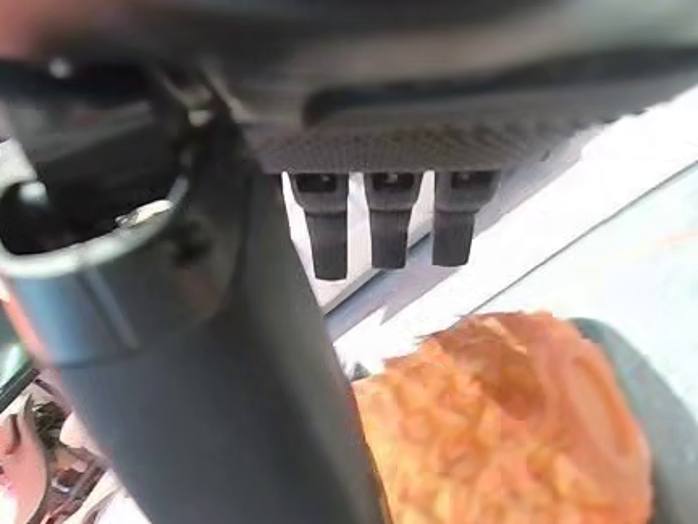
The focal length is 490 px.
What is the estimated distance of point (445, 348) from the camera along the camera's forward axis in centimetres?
15.0

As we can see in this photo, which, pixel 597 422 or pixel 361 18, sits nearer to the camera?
pixel 361 18

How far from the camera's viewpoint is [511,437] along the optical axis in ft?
0.420

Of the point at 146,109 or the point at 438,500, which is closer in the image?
the point at 146,109

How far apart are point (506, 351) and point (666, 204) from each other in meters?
0.137

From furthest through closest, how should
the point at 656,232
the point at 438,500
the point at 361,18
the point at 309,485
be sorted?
the point at 656,232, the point at 438,500, the point at 309,485, the point at 361,18

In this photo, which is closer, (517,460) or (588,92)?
(588,92)

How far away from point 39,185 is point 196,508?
4.2cm

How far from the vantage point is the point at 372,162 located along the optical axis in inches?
2.78

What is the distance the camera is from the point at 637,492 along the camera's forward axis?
5.06 inches

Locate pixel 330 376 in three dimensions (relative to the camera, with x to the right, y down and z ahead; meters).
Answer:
(-0.003, 0.017, 0.069)

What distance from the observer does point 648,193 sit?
9.26 inches

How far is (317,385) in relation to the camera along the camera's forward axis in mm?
65

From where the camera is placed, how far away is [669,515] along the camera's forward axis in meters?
0.127

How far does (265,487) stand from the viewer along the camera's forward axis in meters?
0.061

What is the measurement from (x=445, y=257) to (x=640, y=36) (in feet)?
0.358

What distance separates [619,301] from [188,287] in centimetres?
19.9

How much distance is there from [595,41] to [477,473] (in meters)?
0.113

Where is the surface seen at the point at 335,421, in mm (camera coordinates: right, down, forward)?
(-2, 24, 70)

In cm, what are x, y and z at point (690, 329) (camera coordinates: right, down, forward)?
(11.5, 2.3, 16.3)

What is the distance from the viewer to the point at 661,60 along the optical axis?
47mm

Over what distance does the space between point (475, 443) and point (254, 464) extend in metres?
0.089

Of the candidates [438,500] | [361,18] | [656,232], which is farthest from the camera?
[656,232]
